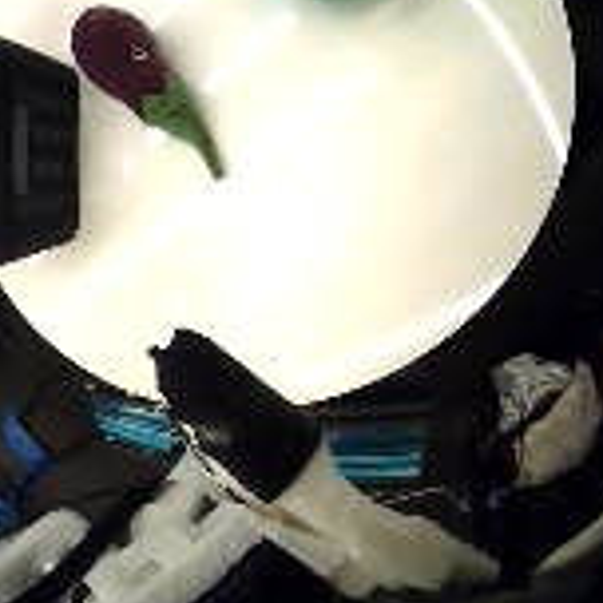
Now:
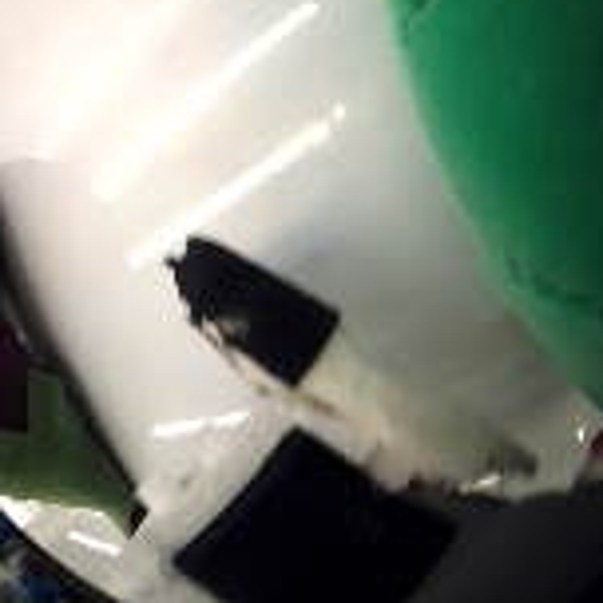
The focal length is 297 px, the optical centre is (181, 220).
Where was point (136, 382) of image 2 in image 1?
[218, 74]
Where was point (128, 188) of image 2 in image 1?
[216, 14]
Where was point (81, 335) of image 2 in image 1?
[195, 67]
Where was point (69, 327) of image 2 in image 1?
[189, 67]
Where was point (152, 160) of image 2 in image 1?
[224, 6]
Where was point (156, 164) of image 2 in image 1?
[225, 6]
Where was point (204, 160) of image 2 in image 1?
[238, 3]
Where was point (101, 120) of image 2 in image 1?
out of view
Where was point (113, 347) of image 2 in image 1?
[209, 64]
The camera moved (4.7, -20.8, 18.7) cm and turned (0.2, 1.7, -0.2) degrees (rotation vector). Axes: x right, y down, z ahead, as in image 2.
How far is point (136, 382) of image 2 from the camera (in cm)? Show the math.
In image 1: (218, 74)
Lens distortion: too large to triangulate
Estimated depth ≈ 10.0 cm
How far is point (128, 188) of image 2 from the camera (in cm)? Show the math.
In image 1: (216, 14)
Lens distortion: too large to triangulate
Estimated depth ≈ 9.1 cm
